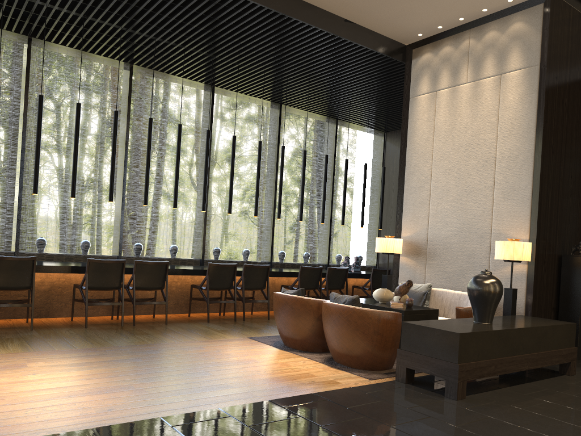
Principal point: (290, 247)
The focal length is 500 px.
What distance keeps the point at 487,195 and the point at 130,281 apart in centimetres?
463

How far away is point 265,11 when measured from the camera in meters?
6.17

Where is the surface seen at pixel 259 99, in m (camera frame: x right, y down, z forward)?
(-0.60, -2.87, 9.74)

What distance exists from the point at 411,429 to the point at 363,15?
5.38 m

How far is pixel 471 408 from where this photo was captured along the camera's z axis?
3.68 metres

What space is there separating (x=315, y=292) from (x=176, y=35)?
14.5ft

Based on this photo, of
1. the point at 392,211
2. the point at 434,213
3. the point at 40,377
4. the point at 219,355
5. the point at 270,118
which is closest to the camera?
the point at 40,377

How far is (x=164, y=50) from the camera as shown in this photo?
7.67 metres

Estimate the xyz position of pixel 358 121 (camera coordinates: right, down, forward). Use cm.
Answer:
(148, -274, 1090)

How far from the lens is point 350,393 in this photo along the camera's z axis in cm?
387

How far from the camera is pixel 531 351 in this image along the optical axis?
14.9ft

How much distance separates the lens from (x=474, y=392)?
4.12 meters

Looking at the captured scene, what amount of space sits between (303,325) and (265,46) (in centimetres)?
416

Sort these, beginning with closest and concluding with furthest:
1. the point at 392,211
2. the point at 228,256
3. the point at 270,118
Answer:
the point at 228,256 → the point at 270,118 → the point at 392,211

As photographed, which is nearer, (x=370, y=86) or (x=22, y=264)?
(x=22, y=264)

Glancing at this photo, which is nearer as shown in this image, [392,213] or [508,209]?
[508,209]

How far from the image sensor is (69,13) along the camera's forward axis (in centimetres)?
654

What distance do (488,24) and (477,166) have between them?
1.80 m

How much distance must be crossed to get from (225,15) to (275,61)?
1.57 metres

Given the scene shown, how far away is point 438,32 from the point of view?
691cm

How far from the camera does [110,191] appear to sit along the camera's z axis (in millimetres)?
6932

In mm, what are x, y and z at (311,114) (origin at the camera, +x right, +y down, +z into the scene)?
(450, -2806, 10618)

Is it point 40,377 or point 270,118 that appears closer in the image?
point 40,377
